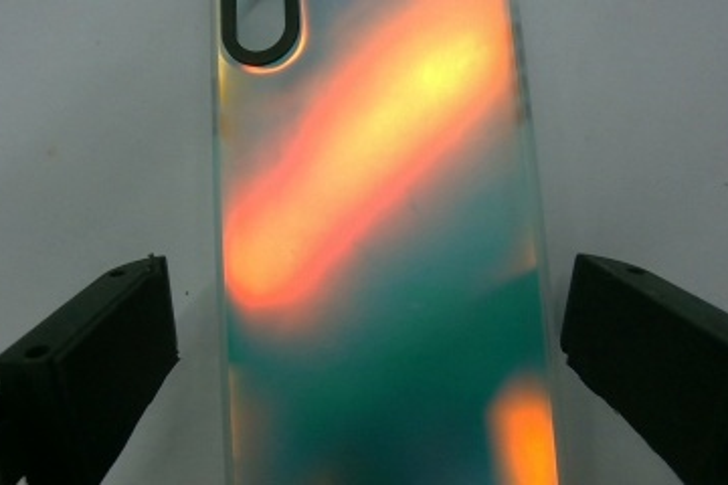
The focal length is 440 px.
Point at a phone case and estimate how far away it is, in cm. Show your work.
Pixel: (383, 267)
Endpoints: (221, 248), (541, 236)
Span in pixels = √((541 - 221)² + (248 - 236)²) = 320 px
Actual span ≈ 8.3 cm
Distance = focal length · actual span / span in pixels = 440 · 8.3 / 320 = 11.4 cm
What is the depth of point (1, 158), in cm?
12.6
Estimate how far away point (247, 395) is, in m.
0.113
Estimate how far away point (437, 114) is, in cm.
11.6
